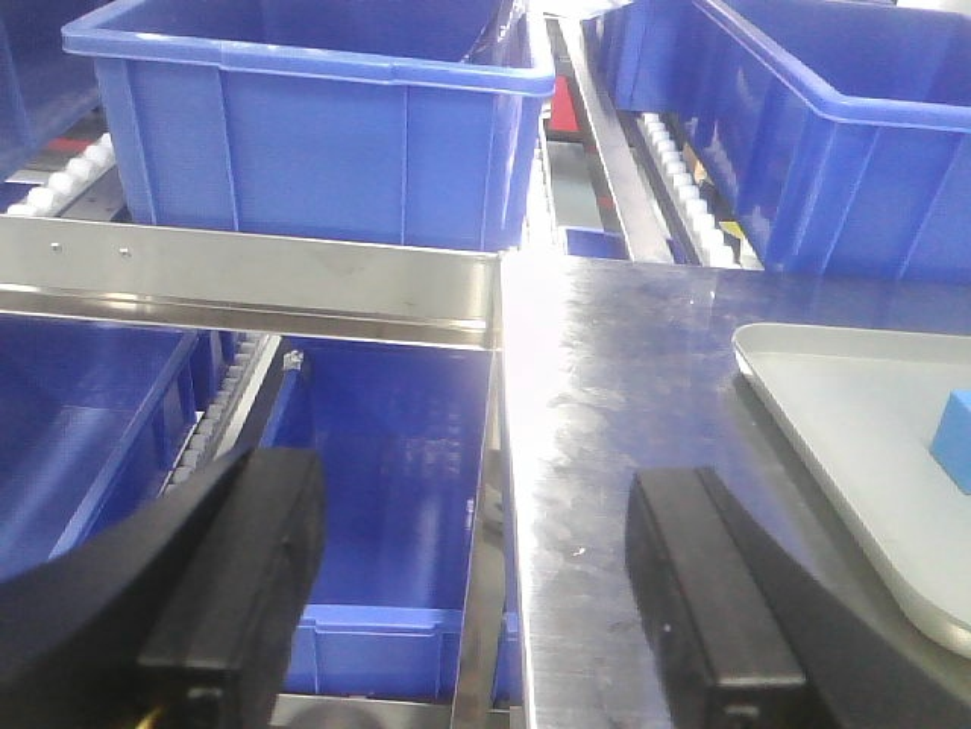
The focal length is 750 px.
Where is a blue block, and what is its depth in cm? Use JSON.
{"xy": [952, 439], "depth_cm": 36.0}
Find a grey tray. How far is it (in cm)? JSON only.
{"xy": [857, 395], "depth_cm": 43.0}
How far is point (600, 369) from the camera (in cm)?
44.3
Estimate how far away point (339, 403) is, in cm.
125.6
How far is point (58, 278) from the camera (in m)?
0.640
